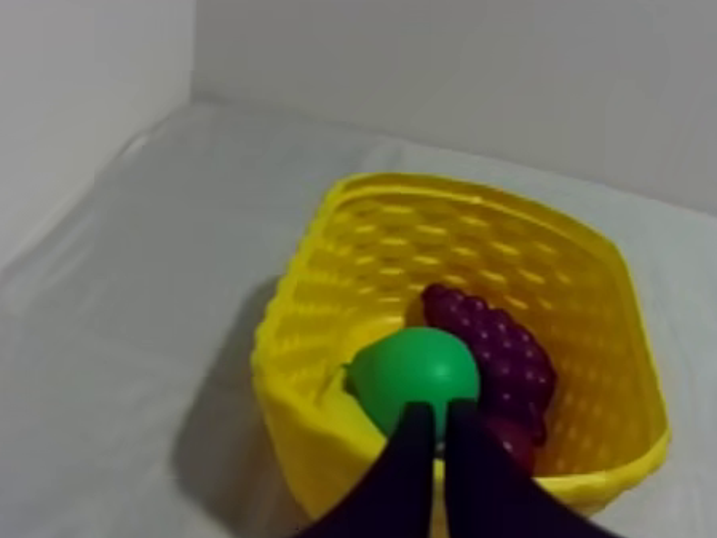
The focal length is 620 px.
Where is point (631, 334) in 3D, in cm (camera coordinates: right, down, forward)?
(14.9, 3.6, 31.3)

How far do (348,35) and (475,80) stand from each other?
0.484ft

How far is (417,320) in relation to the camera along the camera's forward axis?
436 mm

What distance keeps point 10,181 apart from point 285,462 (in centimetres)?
32.4

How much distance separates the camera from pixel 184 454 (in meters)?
0.332

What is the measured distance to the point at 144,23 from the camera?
1.833 feet

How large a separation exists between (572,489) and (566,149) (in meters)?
0.536

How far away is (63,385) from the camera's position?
357 millimetres

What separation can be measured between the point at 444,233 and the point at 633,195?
36.5cm

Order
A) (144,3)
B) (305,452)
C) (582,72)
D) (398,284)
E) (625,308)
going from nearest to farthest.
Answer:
(305,452) → (625,308) → (398,284) → (144,3) → (582,72)

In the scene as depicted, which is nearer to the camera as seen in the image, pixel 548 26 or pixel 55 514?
pixel 55 514

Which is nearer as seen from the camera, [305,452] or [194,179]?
[305,452]

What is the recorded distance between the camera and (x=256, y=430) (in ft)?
1.160

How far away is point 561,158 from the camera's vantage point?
0.671 m

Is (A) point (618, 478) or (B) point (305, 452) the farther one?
(B) point (305, 452)

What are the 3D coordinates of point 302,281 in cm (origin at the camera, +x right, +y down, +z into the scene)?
(-2.9, 0.7, 32.2)

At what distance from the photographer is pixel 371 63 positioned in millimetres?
658

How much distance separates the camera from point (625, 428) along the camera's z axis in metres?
0.278

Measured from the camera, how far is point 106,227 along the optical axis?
19.45 inches

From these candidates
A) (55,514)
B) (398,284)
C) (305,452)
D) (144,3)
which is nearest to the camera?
(305,452)

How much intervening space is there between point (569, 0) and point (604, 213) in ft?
0.757

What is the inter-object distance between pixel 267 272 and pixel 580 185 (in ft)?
1.259

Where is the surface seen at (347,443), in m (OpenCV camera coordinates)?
(-0.005, 0.067, 0.232)
